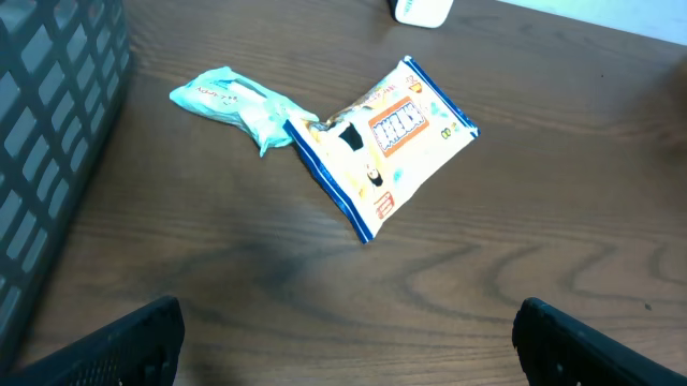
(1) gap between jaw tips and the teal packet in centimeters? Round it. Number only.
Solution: 30
